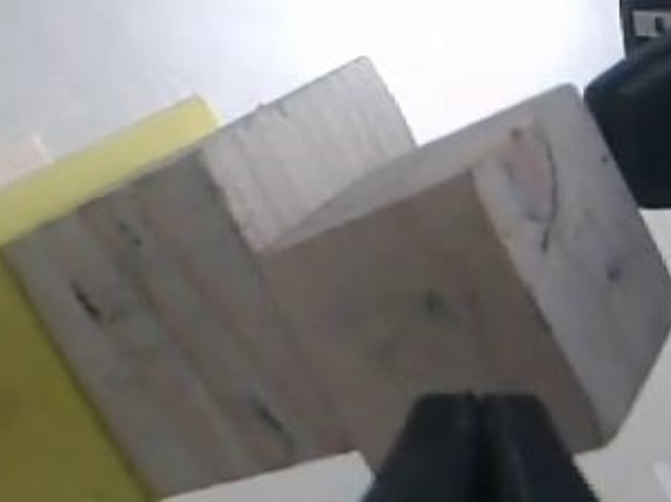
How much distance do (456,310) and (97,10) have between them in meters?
0.292

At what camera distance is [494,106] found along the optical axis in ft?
1.902

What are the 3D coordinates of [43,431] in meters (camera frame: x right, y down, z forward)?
(-0.049, 0.031, 0.201)

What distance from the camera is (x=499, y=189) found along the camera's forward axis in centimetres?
13.7

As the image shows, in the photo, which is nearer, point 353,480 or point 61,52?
point 61,52

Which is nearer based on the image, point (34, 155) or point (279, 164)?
point (279, 164)

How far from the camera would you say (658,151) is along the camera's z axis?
0.178 meters

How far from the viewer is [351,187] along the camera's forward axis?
178mm

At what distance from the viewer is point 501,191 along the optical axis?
13.7 centimetres

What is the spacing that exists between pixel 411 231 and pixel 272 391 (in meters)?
0.040

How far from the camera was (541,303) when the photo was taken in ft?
0.447

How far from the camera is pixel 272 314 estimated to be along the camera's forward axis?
163 millimetres

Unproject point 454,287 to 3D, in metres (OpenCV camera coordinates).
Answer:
(0.015, 0.005, 0.141)

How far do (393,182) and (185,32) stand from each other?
287mm

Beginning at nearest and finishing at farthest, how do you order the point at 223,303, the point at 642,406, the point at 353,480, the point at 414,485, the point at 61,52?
the point at 414,485 → the point at 223,303 → the point at 61,52 → the point at 353,480 → the point at 642,406

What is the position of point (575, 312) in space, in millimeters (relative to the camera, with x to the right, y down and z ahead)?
(31, 8, 141)

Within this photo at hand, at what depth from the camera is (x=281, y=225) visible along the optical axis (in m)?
0.166

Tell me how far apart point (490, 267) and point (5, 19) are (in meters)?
0.277

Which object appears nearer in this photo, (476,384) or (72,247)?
(476,384)

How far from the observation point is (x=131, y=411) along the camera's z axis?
18.9 cm

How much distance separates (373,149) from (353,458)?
26.6 centimetres

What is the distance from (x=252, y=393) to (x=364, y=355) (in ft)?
0.081

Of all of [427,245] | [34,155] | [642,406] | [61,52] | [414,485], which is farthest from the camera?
[642,406]
